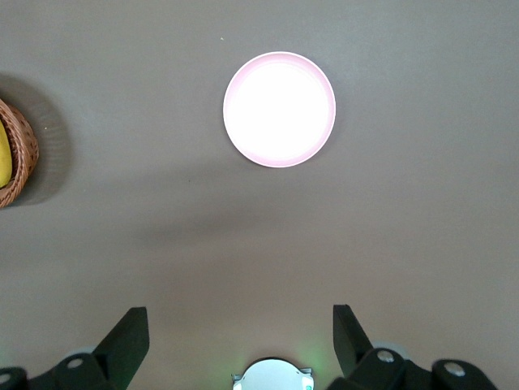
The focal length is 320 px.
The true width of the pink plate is 20 cm.
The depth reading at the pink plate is 56 cm.
